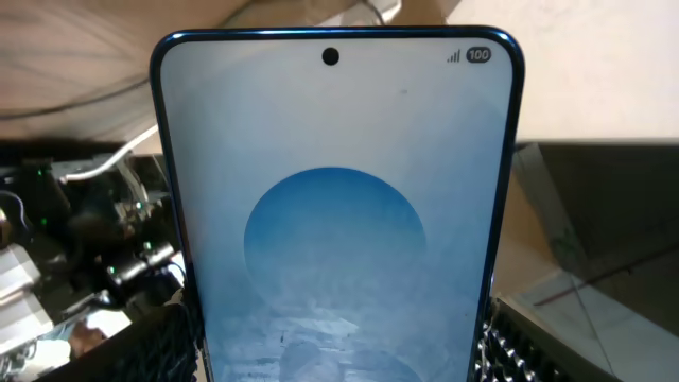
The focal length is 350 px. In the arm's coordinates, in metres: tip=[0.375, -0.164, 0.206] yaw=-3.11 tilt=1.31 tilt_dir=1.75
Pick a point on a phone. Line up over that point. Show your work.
Phone: at (337, 127)
Spot straight below the gripper: (338, 313)
Error right in the picture ≈ 0.024 m
Error up in the picture ≈ 0.013 m
Picture right, in the arm's axes = (cos(yaw), sin(yaw)) = (cos(-3.11), sin(-3.11)) = (-1.000, -0.032)
Picture up, in the arm's axes = (-sin(yaw), cos(yaw)) = (0.032, -1.000)
Move = error right × picture right + error up × picture up = 0.024 × (-1.000, -0.032) + 0.013 × (0.032, -1.000) = (-0.024, -0.014) m
Target = tip + move = (0.375, -0.164) + (-0.024, -0.014) = (0.351, -0.178) m
Distance to move = √((-0.024)² + (-0.014)²) = 0.028 m
Lined up already (within 0.02 m)? 0.028 ≥ 0.02, so no
